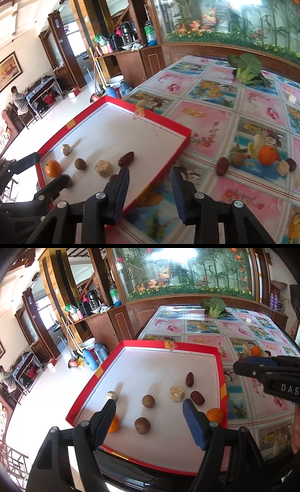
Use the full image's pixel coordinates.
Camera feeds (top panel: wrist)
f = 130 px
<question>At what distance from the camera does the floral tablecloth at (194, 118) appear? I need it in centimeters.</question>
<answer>26.9 centimeters.</answer>
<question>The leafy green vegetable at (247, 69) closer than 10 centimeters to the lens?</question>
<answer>No.</answer>
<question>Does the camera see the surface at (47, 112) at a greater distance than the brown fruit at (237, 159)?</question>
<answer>Yes.</answer>
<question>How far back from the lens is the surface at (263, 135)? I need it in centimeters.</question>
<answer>19.1 centimeters.</answer>
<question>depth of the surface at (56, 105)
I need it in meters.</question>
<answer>2.859 meters.</answer>
